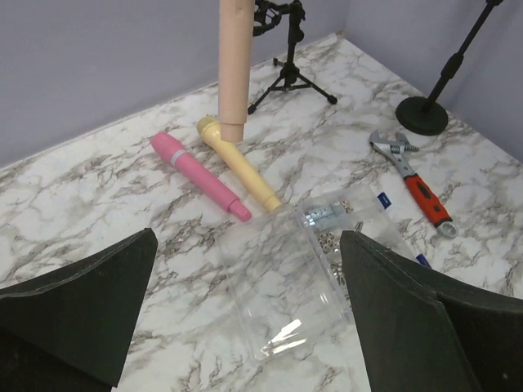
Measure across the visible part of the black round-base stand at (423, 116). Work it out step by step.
Physical size ≈ 10.8 cm
Edges: (398, 106), (446, 126)
Size in the image = √((446 - 398)² + (126 - 106)²) = 52 px
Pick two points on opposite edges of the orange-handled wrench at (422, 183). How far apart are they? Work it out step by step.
Physical size ≈ 21.0 cm
Edges: (389, 140), (458, 229)
Size in the image = √((458 - 389)² + (229 - 140)²) = 113 px
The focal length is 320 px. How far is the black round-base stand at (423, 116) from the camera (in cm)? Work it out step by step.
Distance = focal length × physical size / size in the image = 320 × 10.8 / 52 = 66.5 cm
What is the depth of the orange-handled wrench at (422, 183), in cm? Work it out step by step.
Distance = focal length × physical size / size in the image = 320 × 21.0 / 113 = 59.5 cm
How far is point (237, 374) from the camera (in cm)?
41.6
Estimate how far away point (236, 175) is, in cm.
57.4
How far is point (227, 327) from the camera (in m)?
0.447
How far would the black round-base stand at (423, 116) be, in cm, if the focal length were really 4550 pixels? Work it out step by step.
Distance = focal length × physical size / size in the image = 4550 × 10.8 / 52 = 945.0 cm
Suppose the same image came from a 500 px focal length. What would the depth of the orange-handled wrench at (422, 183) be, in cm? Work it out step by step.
Distance = focal length × physical size / size in the image = 500 × 21.0 / 113 = 92.9 cm
